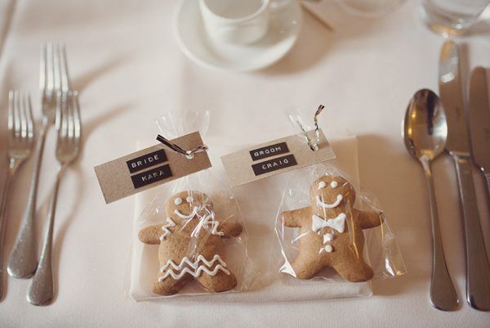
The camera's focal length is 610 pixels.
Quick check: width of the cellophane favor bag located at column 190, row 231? 8.4 centimetres
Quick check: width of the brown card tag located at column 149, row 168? 2.9 centimetres
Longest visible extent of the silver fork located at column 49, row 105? 21.0 centimetres
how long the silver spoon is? 18.7 centimetres
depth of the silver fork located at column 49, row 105 54.1 centimetres
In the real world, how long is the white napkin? 18.7 centimetres
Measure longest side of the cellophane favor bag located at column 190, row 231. 13.7 centimetres
